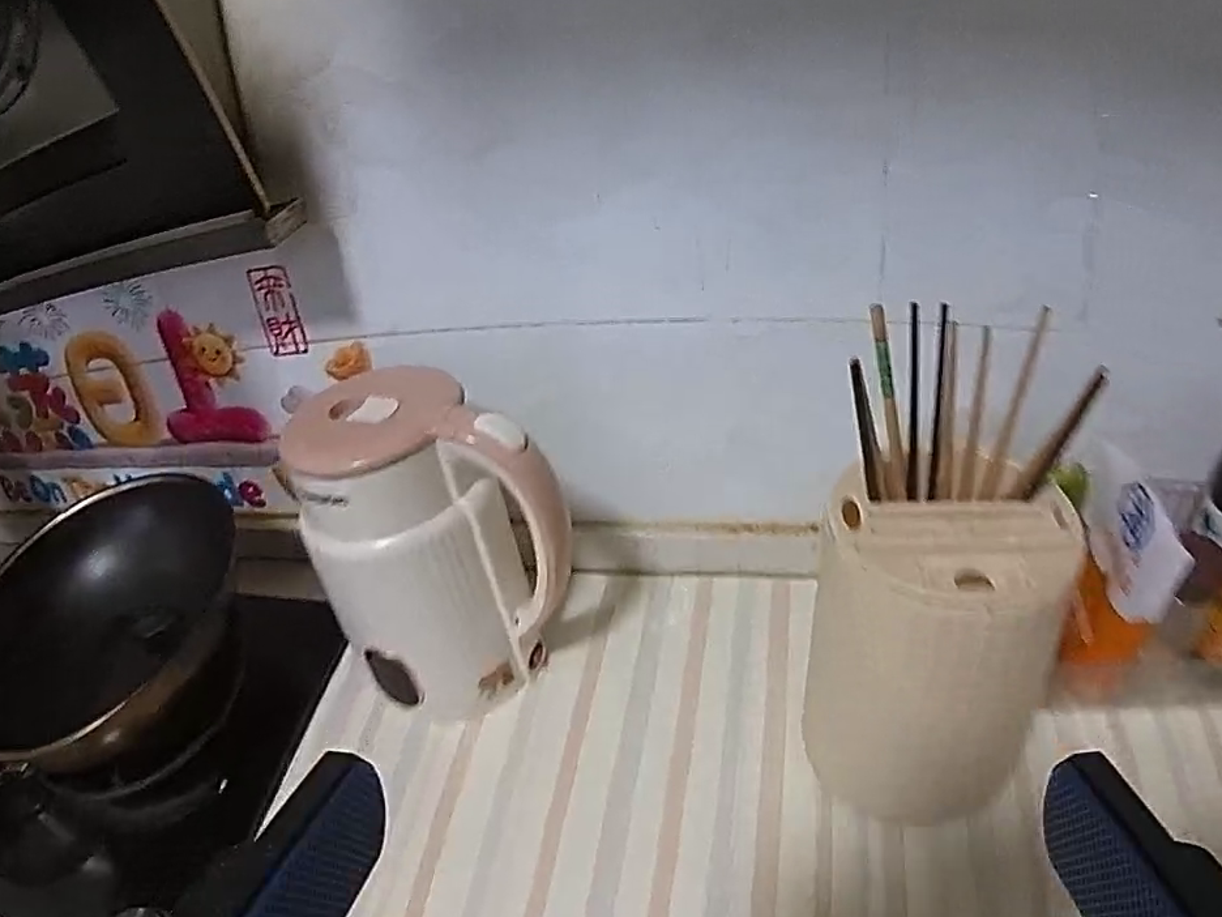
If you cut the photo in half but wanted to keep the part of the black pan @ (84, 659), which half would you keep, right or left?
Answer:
Left
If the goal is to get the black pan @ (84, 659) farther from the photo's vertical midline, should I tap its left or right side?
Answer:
Right
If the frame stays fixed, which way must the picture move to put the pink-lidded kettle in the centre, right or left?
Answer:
Right
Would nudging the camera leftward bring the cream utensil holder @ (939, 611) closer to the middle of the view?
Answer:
No
